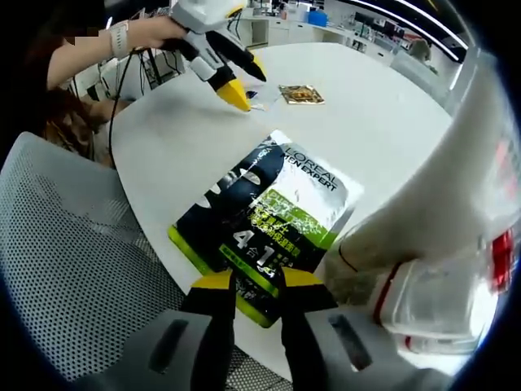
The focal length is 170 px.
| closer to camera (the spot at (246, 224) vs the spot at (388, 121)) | the spot at (246, 224) |
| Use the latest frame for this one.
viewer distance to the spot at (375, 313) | 41mm |
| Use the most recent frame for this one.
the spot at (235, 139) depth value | 187mm |
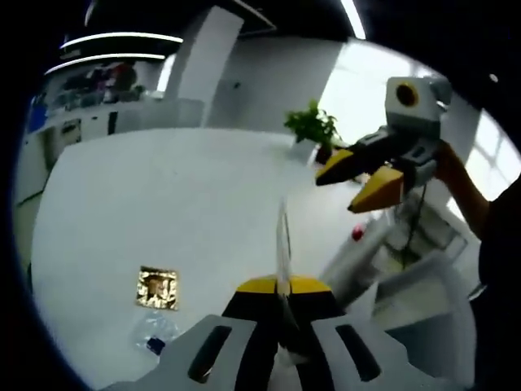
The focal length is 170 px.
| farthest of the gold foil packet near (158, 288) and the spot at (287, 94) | the spot at (287, 94) |
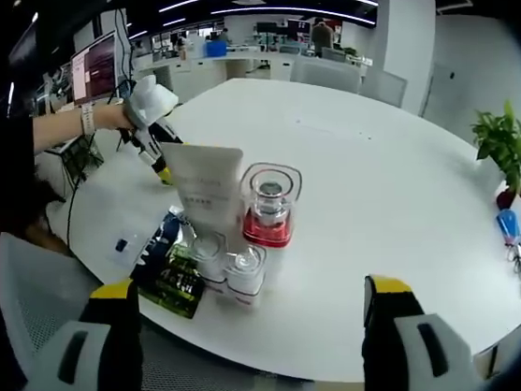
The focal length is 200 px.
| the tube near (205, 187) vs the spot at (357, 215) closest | the tube near (205, 187) |
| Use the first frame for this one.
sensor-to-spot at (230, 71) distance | 169mm |
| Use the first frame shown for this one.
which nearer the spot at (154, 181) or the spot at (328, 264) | the spot at (328, 264) |
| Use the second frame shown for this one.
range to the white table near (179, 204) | 337mm |
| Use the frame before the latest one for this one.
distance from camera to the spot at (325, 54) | 1804mm |
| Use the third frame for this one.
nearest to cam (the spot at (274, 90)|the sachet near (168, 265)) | the sachet near (168, 265) |
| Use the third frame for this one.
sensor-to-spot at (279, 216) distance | 132mm |
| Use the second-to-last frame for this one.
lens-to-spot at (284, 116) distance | 2419mm |
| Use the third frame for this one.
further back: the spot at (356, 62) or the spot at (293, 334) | the spot at (356, 62) |
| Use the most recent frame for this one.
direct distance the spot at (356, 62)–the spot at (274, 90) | 3620mm |
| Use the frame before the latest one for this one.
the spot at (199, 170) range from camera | 489mm |
